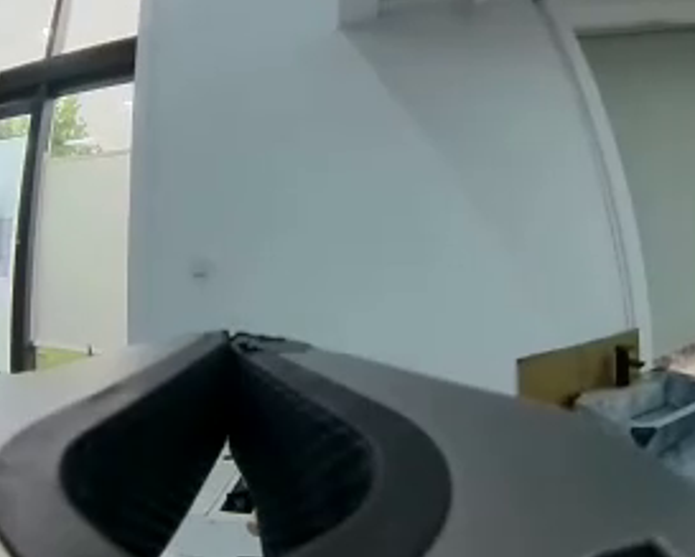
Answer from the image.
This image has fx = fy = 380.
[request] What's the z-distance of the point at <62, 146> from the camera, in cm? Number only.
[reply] 197.8
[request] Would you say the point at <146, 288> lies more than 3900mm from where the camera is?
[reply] Nope.
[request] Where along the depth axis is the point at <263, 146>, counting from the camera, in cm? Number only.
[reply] 171.2
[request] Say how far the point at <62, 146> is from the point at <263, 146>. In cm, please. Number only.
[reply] 152.4
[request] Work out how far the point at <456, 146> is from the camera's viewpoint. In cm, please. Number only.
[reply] 174.9
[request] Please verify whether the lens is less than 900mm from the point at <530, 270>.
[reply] Nope.
